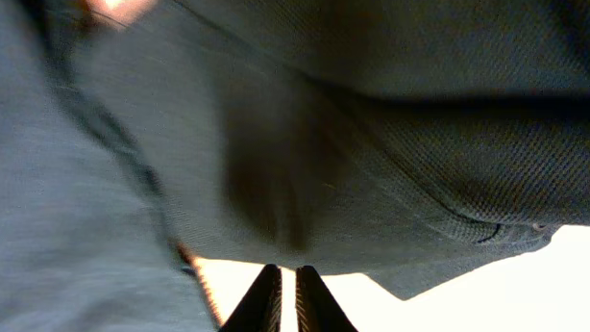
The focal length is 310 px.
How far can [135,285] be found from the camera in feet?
0.57

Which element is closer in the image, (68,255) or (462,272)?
(462,272)

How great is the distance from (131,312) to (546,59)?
22.7cm

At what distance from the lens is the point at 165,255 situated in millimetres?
155

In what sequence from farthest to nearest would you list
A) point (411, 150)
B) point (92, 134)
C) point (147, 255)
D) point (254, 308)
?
1. point (147, 255)
2. point (92, 134)
3. point (411, 150)
4. point (254, 308)

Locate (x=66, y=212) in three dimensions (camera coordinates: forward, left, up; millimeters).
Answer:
(139, 105, -21)

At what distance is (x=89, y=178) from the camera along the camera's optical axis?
126mm

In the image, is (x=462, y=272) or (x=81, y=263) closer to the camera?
(x=462, y=272)

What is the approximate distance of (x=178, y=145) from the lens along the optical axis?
10.9cm

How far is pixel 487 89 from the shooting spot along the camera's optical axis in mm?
82

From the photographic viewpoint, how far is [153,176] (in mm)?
121

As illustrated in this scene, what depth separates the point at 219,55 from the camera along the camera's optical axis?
0.09m

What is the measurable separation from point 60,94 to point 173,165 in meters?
0.04

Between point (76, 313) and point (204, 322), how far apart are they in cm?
8.1

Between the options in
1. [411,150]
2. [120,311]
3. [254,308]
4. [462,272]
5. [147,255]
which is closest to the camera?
[254,308]

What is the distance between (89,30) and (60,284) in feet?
0.52

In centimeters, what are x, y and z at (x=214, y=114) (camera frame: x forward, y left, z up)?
(10.0, 2.6, 1.7)

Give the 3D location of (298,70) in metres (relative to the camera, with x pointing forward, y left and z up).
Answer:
(0.087, -0.001, 0.026)

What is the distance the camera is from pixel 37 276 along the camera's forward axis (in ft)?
0.56

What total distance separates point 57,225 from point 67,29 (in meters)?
0.10

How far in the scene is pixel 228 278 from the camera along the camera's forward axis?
0.16 meters

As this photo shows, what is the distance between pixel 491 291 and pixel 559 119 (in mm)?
97
